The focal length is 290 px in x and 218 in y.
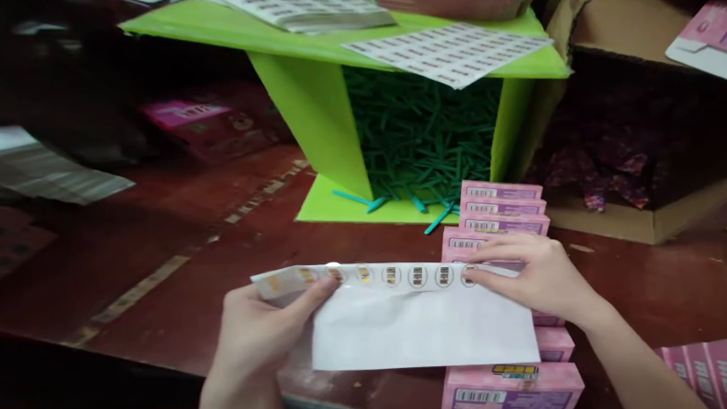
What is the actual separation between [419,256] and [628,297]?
0.40m

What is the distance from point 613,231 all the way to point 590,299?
0.44m

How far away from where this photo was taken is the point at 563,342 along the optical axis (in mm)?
231

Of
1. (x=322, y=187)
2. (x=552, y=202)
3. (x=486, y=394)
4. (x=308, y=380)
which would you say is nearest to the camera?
(x=486, y=394)

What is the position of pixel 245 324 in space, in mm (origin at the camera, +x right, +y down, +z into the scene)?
(-86, 123, 267)

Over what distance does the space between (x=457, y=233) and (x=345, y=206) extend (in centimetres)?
32.6

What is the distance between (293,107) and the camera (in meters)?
0.59

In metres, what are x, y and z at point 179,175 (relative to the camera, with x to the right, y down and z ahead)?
(-0.335, -0.063, 0.818)

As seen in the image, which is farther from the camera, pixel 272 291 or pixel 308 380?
pixel 308 380

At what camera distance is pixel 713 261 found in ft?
1.24

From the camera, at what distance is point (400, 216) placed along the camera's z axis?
624mm

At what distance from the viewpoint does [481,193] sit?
44.6 centimetres

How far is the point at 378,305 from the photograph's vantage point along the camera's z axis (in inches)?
10.21

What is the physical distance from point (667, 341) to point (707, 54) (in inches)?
20.82

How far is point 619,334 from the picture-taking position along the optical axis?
0.16 metres

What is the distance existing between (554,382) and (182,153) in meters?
0.89

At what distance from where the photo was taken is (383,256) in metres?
0.56

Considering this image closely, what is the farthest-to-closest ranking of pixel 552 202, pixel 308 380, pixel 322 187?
pixel 322 187, pixel 552 202, pixel 308 380

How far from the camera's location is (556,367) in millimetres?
223

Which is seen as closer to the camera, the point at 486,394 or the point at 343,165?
the point at 486,394

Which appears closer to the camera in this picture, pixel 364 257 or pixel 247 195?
pixel 364 257

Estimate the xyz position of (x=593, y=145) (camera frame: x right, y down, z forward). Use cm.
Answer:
(53.4, -20.8, 61.0)

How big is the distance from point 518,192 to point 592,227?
0.25 m
